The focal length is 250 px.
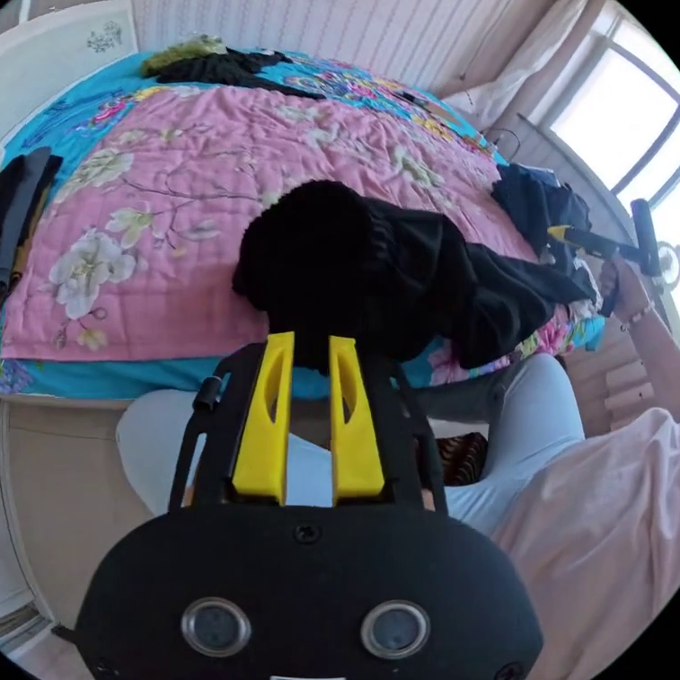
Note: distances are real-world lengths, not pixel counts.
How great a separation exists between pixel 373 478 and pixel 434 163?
3.098 feet

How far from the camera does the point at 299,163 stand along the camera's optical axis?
17.68 inches

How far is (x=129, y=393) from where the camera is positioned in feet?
0.89

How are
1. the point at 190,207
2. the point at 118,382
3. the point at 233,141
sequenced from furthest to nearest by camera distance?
the point at 233,141 → the point at 190,207 → the point at 118,382

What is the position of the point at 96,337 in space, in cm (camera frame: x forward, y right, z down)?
(22.9, -31.1, -0.1)

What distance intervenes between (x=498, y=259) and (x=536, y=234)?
396 millimetres

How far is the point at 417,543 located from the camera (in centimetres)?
4.5

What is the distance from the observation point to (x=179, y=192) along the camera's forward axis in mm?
321

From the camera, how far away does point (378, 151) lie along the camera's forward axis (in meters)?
0.61

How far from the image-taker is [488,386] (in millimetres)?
558

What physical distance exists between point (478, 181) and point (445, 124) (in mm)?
743

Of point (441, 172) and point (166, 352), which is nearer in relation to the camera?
point (166, 352)

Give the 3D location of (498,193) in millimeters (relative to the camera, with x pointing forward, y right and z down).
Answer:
(754, 612, -540)

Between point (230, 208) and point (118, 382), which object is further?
point (230, 208)

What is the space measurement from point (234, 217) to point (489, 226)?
2.215 ft

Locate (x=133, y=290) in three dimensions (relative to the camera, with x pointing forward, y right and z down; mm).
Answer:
(255, -267, -63)

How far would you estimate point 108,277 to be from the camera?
0.788ft

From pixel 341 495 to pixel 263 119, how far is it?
78.6 cm

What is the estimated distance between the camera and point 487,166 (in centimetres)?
96.9

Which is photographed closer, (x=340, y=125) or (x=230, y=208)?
(x=230, y=208)

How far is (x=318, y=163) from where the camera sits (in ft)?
1.55

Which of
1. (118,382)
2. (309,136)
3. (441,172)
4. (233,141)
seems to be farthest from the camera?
(441,172)

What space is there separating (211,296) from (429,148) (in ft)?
3.03
